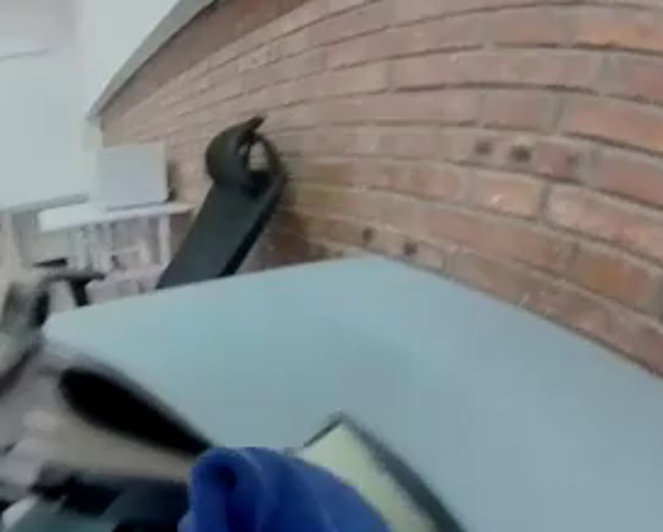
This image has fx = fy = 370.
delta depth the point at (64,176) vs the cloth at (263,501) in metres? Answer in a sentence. The range offset of the point at (64,176) beyond the cloth at (263,501) is 2.80m.
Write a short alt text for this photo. A blurry view of a pale table beside a wall, with a bright blue item in the foreground and a dark object leaning in the background.
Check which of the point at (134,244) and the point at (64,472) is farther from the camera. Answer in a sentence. Comparing the point at (64,472) and the point at (134,244), the more distant object is the point at (134,244).
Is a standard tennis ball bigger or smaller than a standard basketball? A standard tennis ball is much smaller than a standard basketball.
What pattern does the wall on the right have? Rows of reddish bricks
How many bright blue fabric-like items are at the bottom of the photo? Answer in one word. One
